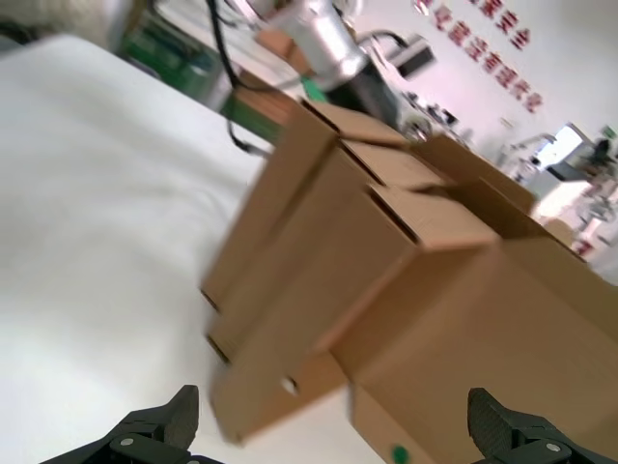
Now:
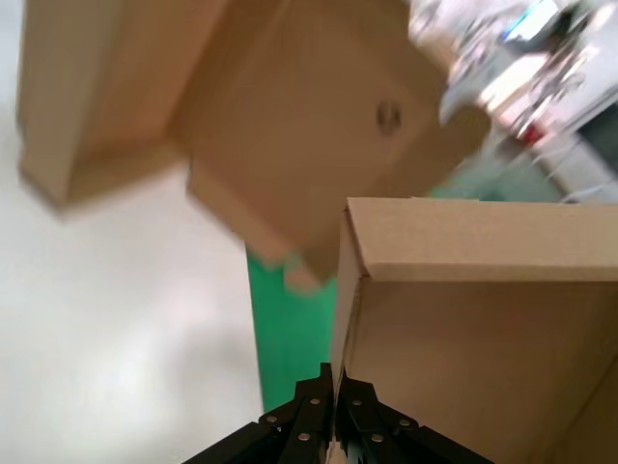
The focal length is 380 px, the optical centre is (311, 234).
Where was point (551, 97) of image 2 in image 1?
[599, 215]
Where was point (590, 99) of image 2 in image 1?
out of view
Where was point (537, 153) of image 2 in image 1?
[587, 265]
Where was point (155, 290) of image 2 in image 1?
[318, 451]
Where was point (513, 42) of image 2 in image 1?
[548, 169]
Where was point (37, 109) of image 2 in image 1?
[245, 292]
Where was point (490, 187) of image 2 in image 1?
hidden
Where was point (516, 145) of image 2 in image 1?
hidden
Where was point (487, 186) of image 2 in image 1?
hidden
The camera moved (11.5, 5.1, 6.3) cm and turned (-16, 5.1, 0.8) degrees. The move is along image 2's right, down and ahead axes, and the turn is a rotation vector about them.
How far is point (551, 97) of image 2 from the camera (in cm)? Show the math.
In image 1: (599, 215)
Lens distortion: small
With the camera's turn undone = (599, 215) rotated by (16, -5.1, -0.8) degrees = (562, 105)
Shift in x = 562 - 551 = 11 px
Pixels from centre = 562 - 311 = 251 px
Depth = (focal length · move right - pixels from centre · move ahead) / shift = (380 · 11.5 - 251 · 6.3) / 11 = (4370 - 1581.3) / 11 = 2788.7 / 11 = 253.5 cm
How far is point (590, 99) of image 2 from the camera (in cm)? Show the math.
In image 1: out of view, so can't triangulate
Depth by eye ≈ 506.3 cm
